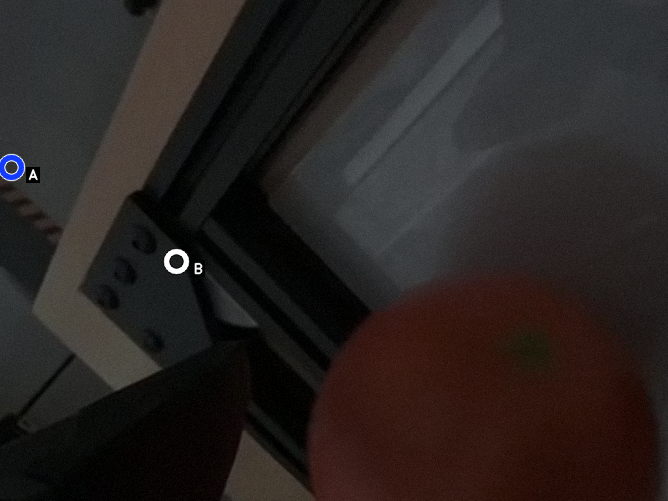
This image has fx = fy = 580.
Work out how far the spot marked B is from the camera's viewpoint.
7.1 inches
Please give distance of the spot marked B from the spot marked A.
92.0 inches
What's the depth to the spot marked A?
87.7 inches
